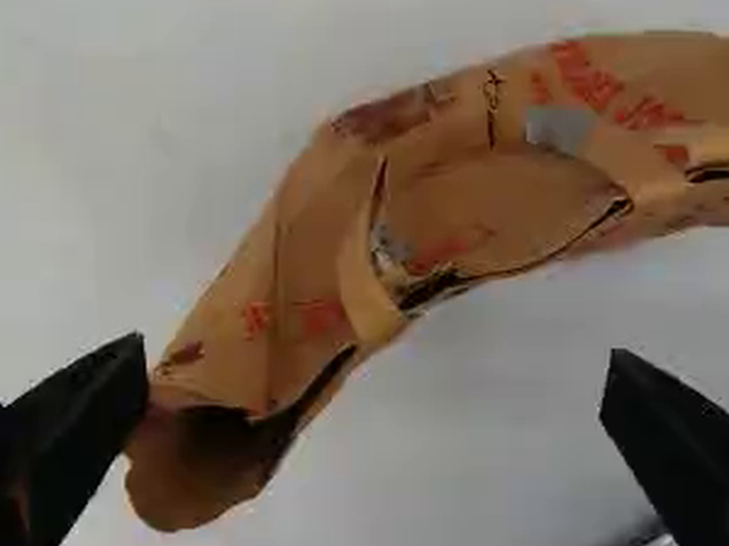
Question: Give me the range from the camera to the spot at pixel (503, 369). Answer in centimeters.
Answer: I'd estimate 59.6 cm.

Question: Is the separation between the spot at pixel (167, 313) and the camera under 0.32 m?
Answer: nope

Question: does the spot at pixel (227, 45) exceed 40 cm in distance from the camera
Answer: yep

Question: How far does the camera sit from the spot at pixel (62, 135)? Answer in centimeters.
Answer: Estimated at 55.6 cm.

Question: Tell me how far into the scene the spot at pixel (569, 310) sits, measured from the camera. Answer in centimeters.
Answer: 56.9 cm or so.

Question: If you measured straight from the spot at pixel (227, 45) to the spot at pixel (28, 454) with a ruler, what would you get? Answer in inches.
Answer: About 18.0 in, straight-line.

